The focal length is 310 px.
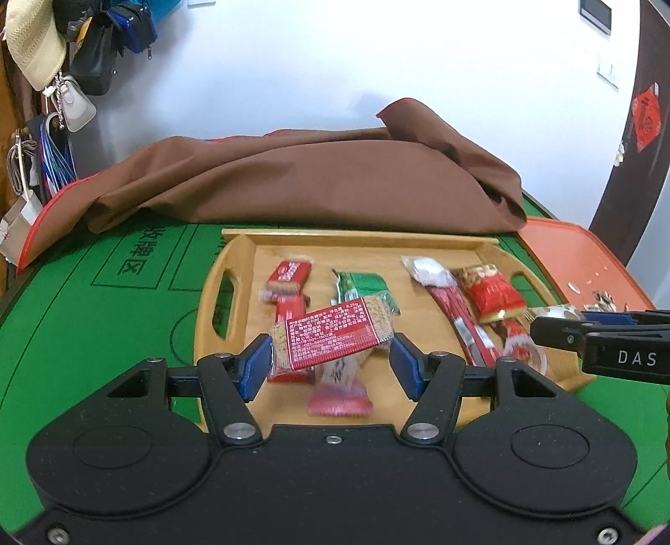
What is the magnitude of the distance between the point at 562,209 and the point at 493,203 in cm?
91.4

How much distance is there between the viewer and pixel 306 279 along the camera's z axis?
0.325m

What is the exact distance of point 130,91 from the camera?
0.714 metres

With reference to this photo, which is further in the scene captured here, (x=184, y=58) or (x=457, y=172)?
(x=184, y=58)

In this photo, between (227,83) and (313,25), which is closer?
(313,25)

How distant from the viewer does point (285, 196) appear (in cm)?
41.3

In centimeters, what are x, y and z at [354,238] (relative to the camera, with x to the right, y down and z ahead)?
(2.5, -3.2, 38.3)

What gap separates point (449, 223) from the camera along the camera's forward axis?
454 millimetres

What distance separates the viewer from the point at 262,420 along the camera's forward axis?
20.2cm

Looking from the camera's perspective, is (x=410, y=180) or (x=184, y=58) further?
(x=184, y=58)

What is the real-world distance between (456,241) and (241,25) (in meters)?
0.805

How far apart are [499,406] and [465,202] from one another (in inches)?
18.77

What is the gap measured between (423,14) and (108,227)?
0.943m

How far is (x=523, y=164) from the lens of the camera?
97.3 cm

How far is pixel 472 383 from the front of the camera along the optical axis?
9.2cm

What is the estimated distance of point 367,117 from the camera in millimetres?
864

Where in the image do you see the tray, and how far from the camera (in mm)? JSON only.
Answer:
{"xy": [482, 247], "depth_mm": 409}

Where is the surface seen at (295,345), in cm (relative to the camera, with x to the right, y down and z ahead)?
(-1.9, 4.2, 15.6)

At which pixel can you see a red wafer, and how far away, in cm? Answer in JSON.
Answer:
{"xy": [331, 336], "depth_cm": 15.7}
